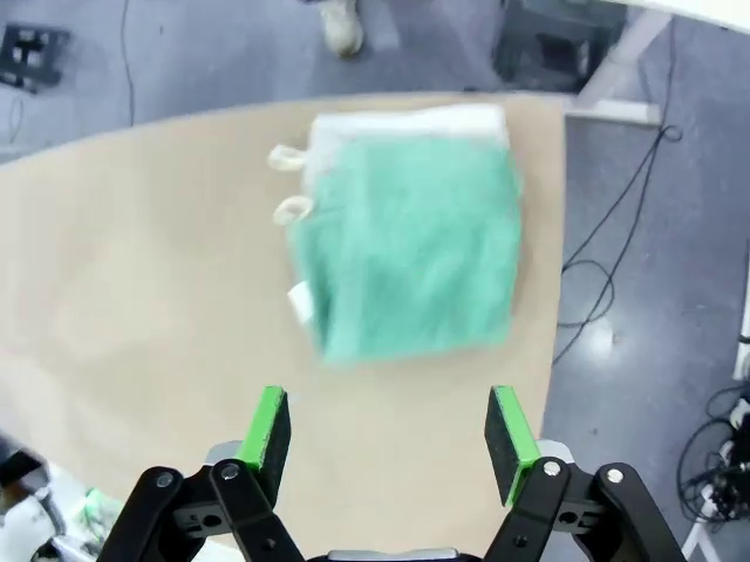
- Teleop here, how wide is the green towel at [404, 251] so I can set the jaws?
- About 18.3cm
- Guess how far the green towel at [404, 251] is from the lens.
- About 32.2cm
